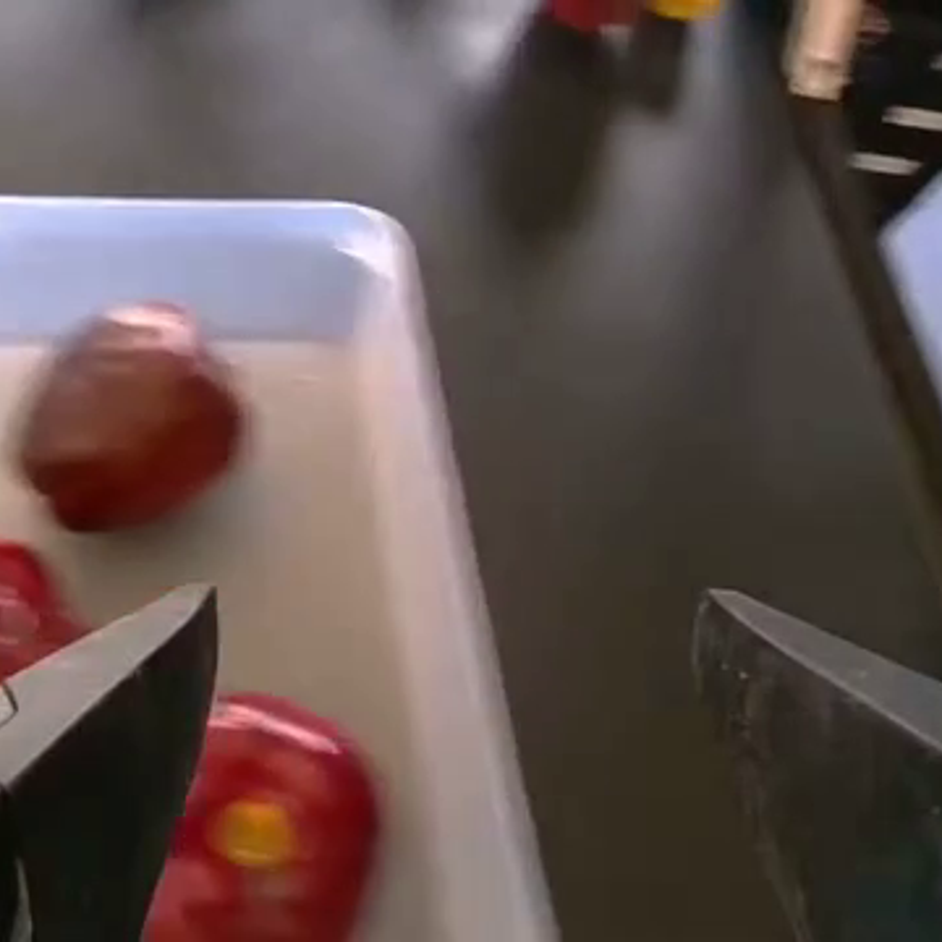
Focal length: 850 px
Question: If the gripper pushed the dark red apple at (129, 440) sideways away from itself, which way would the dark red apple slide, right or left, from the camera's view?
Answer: Left

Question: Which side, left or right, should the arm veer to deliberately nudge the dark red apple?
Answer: Left

